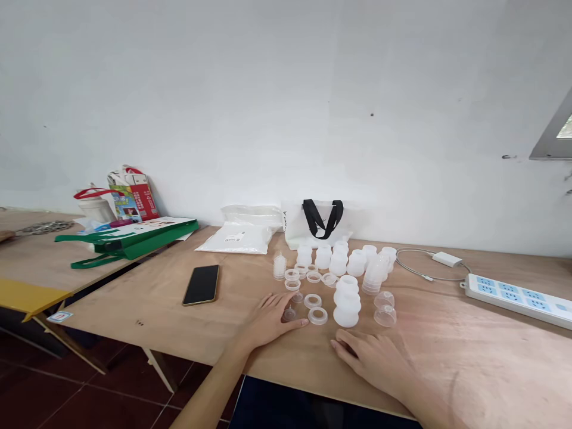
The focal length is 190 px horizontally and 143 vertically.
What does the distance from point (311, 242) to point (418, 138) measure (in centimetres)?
57.2

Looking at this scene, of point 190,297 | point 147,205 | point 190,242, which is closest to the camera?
point 190,297

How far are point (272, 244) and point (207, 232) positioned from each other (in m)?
0.321

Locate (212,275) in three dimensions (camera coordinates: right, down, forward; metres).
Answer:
(-0.220, 0.242, 0.570)

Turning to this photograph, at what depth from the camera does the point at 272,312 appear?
40.0 cm

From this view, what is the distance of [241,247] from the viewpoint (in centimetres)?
68.7

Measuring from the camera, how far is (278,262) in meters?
0.551

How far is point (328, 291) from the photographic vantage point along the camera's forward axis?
1.657 ft

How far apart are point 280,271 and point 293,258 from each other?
125 millimetres

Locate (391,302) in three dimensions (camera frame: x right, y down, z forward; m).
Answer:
(0.257, 0.281, 0.457)

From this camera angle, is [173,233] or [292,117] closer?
[292,117]

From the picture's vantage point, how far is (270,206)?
2.677 feet

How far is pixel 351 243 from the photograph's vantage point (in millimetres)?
811

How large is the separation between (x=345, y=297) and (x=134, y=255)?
2.368 ft

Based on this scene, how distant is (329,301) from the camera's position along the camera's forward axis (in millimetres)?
472

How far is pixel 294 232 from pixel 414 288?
0.412m

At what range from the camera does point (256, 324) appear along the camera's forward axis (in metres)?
0.371

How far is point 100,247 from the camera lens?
0.752 meters

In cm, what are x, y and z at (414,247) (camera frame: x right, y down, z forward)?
(50.1, 17.2, 73.6)

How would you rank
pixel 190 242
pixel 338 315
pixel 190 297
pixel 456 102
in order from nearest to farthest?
pixel 338 315 < pixel 190 297 < pixel 456 102 < pixel 190 242

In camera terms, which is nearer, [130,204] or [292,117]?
[292,117]

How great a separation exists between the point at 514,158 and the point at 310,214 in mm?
667
